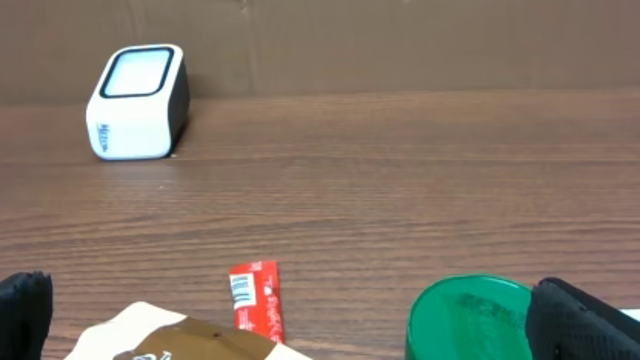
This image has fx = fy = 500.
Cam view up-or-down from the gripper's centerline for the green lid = down
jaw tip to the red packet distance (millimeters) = 257
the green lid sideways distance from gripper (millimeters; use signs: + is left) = -67
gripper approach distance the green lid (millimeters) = 63
